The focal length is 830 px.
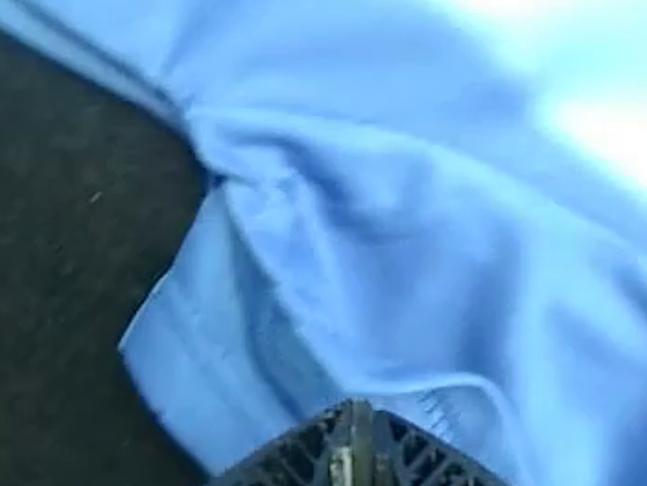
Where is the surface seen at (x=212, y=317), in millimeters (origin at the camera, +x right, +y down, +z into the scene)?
(-21, 14, 160)

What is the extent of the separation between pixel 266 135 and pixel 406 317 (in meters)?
0.042

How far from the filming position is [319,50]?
14.9cm

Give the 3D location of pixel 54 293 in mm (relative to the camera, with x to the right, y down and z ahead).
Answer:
(-53, 10, 173)

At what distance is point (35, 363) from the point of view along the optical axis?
0.585 feet

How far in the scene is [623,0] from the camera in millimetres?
147

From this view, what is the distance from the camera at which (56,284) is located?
0.173 metres

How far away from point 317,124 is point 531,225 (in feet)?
0.140

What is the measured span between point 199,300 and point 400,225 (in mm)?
41

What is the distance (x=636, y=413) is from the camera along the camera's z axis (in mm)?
157

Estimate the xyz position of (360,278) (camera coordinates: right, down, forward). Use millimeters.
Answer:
(7, 7, 155)

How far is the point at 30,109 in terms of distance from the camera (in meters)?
0.163

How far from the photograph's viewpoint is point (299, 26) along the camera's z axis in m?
0.149

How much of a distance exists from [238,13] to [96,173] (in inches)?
1.65

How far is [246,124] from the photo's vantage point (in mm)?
151

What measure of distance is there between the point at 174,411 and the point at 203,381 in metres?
0.011

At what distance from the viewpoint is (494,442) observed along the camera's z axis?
15.7 centimetres

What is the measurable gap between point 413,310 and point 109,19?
0.073 m
